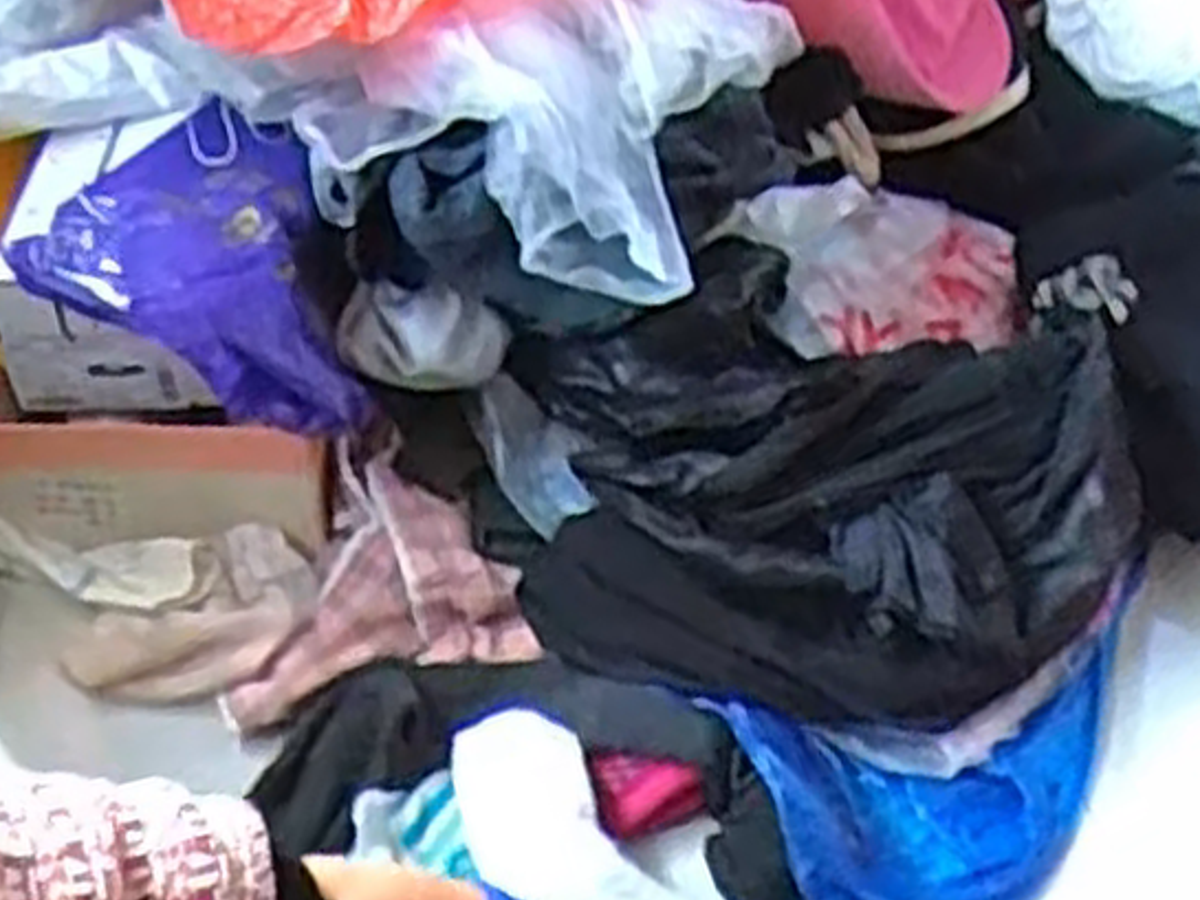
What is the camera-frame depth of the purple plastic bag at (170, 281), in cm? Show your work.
Edges: (42, 202), (370, 407)
Actual size across the view ~ 26.8 cm
Size in pixels = sqrt((370 - 42)**2 + (407 - 202)**2) = 387 px
Focal length ~ 1600 px
Distance = focal length * actual size / size in pixels = 1600 * 26.8 / 387 = 110.8 cm
